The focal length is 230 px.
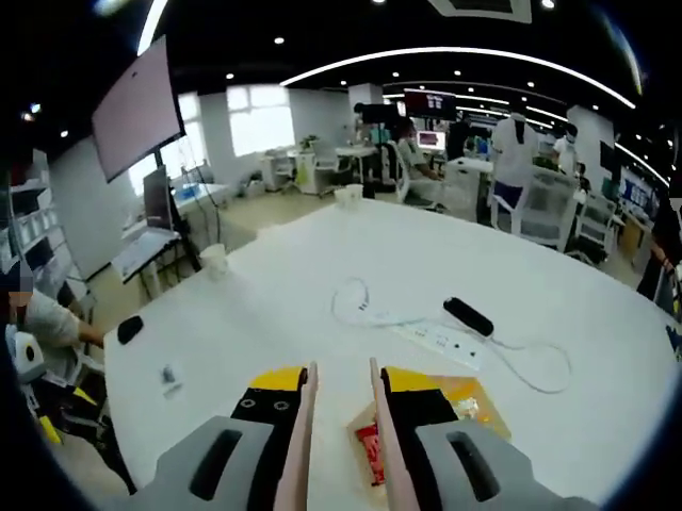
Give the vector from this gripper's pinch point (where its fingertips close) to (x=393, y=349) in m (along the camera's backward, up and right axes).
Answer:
(-0.229, -0.090, 0.071)

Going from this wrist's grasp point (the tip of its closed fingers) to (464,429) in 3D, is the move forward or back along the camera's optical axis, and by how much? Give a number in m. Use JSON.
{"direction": "back", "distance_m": 0.075}

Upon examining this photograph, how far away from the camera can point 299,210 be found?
3383 millimetres

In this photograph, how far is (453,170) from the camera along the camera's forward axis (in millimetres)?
2115

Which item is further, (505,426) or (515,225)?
(515,225)

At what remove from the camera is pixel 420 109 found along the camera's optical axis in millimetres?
2013

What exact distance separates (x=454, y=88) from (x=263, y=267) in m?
6.571

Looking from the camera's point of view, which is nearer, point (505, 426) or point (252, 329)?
point (505, 426)

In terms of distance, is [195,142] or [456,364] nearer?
[456,364]

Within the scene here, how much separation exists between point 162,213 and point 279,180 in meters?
4.189

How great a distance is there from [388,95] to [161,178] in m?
6.922

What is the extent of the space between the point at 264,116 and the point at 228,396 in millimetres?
5661

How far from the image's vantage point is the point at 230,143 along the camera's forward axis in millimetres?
3951

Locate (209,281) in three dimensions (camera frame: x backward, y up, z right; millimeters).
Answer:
(-559, -51, -384)

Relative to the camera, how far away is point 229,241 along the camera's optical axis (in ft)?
8.804

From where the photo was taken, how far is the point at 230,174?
4.211 metres

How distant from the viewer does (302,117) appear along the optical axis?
4890 mm

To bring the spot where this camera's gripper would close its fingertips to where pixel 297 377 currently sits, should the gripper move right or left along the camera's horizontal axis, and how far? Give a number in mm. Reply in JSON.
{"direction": "left", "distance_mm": 32}

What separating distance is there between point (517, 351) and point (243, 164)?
5344 mm

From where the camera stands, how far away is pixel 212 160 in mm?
3812

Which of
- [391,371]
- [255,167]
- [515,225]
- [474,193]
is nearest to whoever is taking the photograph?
[391,371]

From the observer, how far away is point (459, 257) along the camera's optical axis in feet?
1.888

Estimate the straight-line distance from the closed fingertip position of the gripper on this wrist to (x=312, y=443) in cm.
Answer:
21.6

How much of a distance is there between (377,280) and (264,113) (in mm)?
5499

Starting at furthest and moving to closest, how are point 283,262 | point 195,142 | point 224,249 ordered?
point 195,142 > point 283,262 > point 224,249

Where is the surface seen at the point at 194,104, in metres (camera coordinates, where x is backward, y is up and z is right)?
(-3.006, 3.284, -3.104)

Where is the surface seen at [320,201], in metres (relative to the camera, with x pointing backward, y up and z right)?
(-3.641, 1.027, -0.408)
